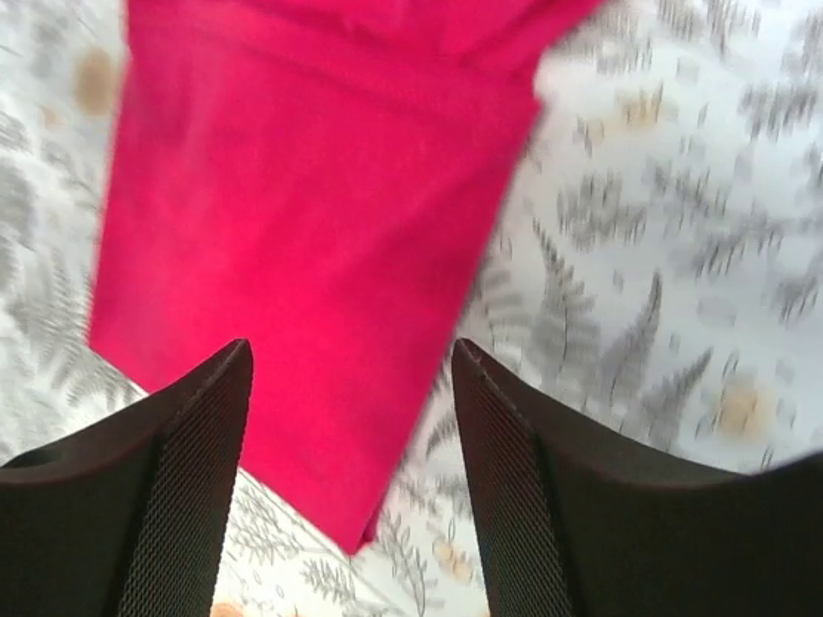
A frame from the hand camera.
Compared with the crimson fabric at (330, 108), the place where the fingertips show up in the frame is lower.
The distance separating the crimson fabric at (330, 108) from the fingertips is 4.9 inches.
